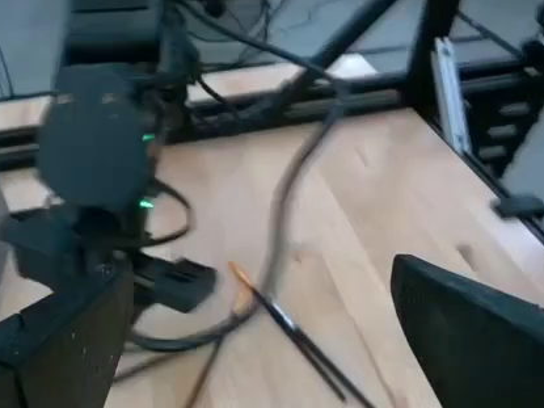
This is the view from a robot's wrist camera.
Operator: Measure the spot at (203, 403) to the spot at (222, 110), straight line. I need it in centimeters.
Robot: 39.2 centimeters
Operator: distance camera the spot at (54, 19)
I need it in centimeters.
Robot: 282.6 centimeters
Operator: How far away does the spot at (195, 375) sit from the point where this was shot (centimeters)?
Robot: 35.7 centimeters
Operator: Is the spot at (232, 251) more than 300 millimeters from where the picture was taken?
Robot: yes
